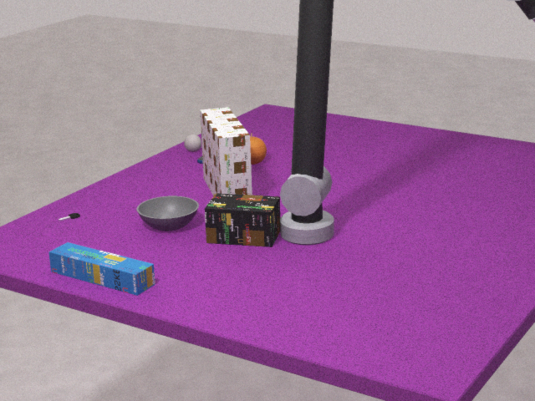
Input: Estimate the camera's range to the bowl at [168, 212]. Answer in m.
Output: 1.99 meters.
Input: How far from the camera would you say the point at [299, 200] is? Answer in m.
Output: 1.84 meters.
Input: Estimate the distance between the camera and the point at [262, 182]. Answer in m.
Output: 2.17 meters.
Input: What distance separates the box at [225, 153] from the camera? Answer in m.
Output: 1.98 meters.
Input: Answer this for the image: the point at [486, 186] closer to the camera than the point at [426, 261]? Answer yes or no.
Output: No.
